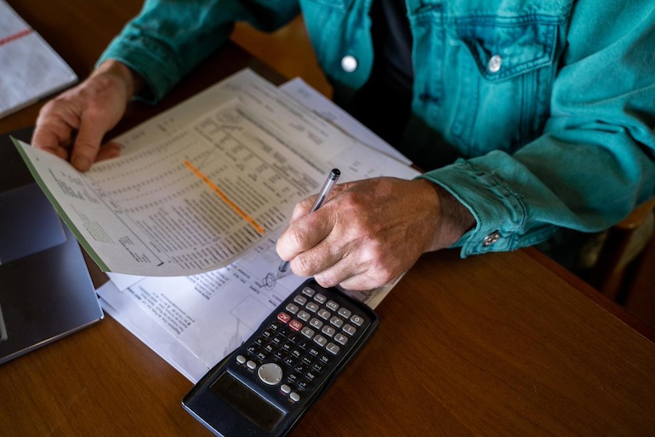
Compare the depth of the surface at [245, 143] and the surface at [501, 286]; which is closer to the camera?
=> surface at [501, 286]
What distance separates the pen from the camera, in cm?
=> 68.3
Give me the depth of the surface at [243, 219]. Give it in cm.
=> 76.0
